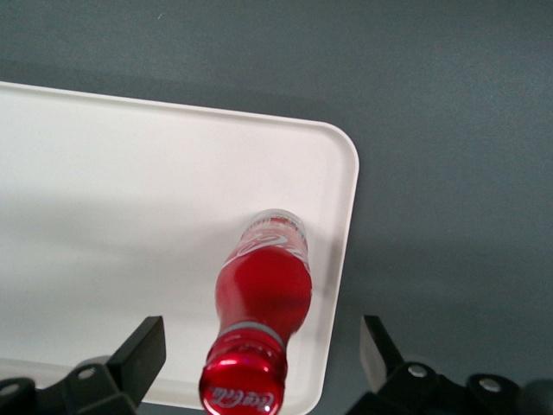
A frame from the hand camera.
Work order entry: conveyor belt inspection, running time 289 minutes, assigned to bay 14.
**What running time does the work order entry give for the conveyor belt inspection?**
The entry gives a running time of 289 minutes.

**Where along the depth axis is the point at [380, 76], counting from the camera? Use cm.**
Along the camera's viewing axis, the point at [380, 76] is 27.0 cm out.

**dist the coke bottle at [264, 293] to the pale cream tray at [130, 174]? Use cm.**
In the real scene, the coke bottle at [264, 293] and the pale cream tray at [130, 174] are separated by 19.4 cm, point to point.

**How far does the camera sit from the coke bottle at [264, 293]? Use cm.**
The depth of the coke bottle at [264, 293] is 14.8 cm.

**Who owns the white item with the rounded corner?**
The photo can't show who owns it.

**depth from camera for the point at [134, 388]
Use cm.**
In this image, the depth of the point at [134, 388] is roughly 11.4 cm.

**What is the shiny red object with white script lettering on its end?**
It is a Coca-Cola bottle.

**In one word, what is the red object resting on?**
Tray

